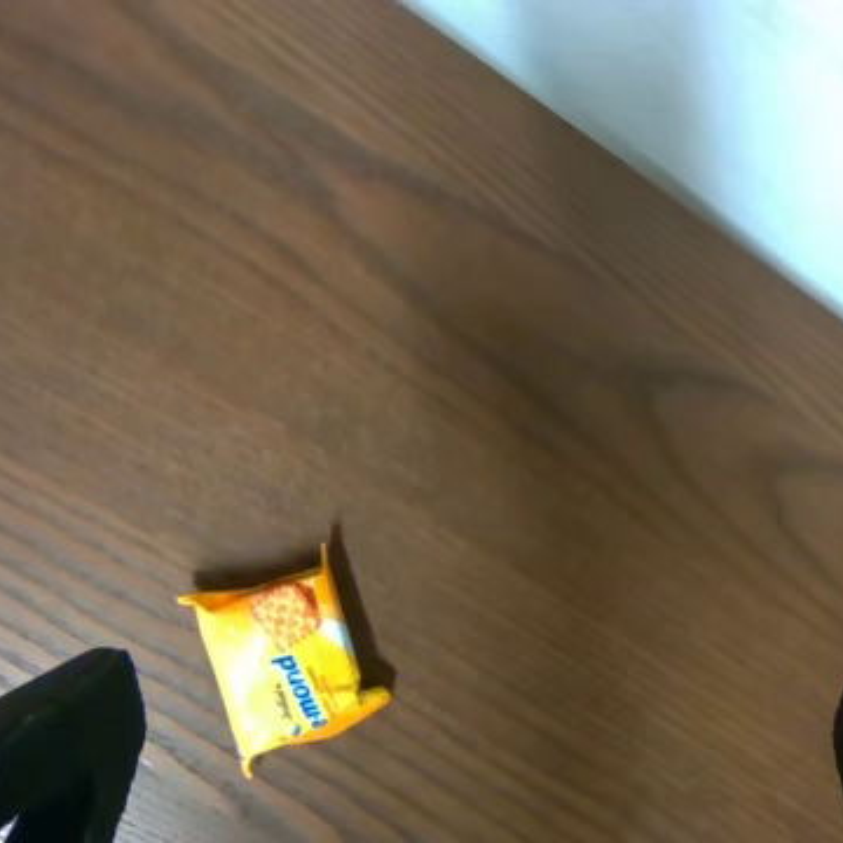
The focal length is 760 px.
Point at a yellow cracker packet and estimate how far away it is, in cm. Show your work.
Pixel: (298, 698)
Opposite edges: (262, 588), (319, 739)
Apparent span = √((319 − 262)² + (739 − 588)²) = 161 px
True span ≈ 6.6 cm
Depth = focal length × true span ÷ apparent span = 760 × 6.6 ÷ 161 = 31.2 cm
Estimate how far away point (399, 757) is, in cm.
32.5
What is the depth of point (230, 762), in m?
0.306
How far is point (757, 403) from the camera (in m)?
0.401
